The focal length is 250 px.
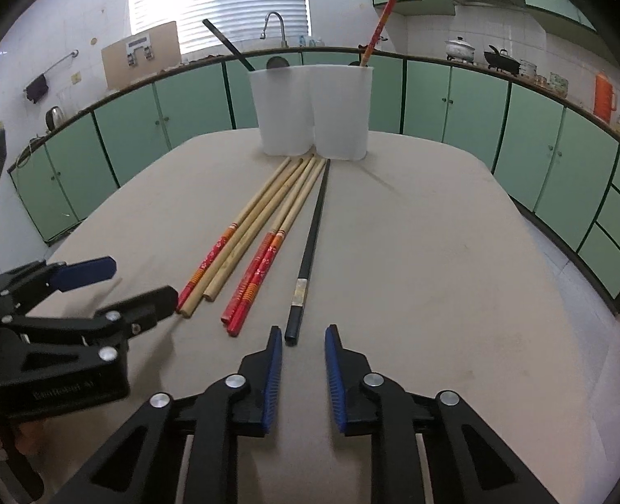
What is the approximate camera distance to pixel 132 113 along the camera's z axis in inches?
41.21

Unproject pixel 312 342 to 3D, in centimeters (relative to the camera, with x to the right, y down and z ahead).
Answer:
(0.1, 4.5, 12.1)

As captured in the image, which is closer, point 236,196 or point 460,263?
point 460,263

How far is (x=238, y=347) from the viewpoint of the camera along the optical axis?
0.392 feet

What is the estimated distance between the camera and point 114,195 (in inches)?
11.78

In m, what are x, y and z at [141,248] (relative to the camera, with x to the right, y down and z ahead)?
(-0.150, -0.006, 0.189)

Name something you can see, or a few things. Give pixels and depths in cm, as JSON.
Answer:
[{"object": "white holder", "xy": [306, 113], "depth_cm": 27.3}, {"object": "desk", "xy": [426, 276], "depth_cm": 14.9}, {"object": "black chopstick", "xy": [309, 252], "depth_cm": 16.8}]

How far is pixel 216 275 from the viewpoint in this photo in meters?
0.152

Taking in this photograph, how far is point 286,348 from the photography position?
119mm

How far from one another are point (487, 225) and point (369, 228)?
0.389ft

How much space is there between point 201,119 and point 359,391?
1631 mm

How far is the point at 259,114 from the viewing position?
0.282 m

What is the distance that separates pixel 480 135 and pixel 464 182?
144.5 cm

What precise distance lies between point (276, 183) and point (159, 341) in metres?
0.188

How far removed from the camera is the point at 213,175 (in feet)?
0.950

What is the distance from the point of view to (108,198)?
0.972 feet

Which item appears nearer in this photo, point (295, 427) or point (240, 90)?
point (295, 427)

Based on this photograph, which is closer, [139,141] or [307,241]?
[307,241]
